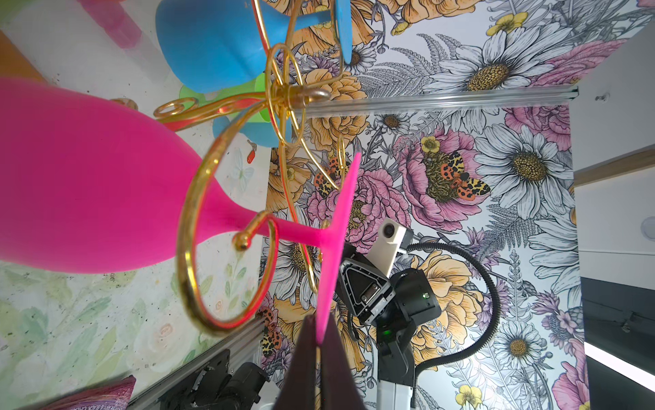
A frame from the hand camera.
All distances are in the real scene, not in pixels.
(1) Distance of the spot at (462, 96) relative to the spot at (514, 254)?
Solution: Straight line: 49.4 centimeters.
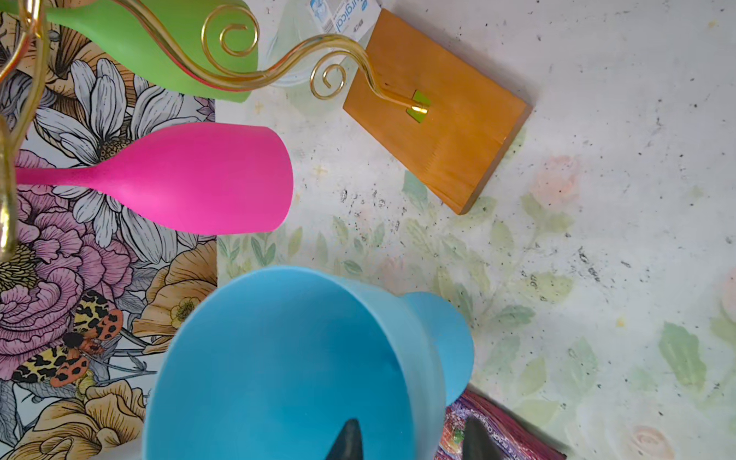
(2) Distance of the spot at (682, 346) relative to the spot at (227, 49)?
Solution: Straight line: 39.7 centimeters.
